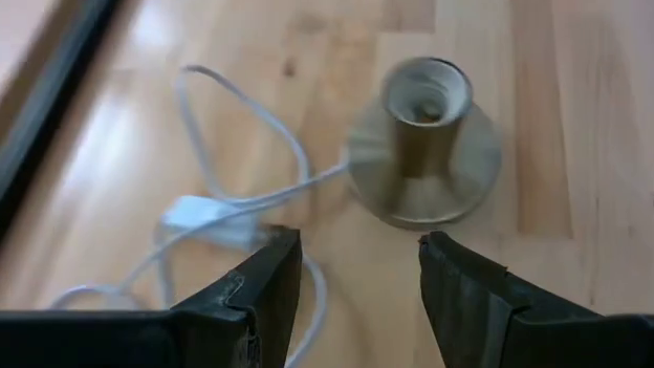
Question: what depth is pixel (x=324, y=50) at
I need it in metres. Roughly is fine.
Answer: 0.28 metres.

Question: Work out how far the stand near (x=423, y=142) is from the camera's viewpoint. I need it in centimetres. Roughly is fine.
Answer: 17 centimetres.

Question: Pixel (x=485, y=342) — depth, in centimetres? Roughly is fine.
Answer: 7 centimetres.

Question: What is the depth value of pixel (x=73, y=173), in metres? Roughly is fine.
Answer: 0.28 metres.

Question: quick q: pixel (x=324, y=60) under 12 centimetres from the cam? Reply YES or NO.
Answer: NO.

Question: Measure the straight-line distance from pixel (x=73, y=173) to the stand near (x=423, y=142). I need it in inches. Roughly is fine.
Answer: 11 inches.

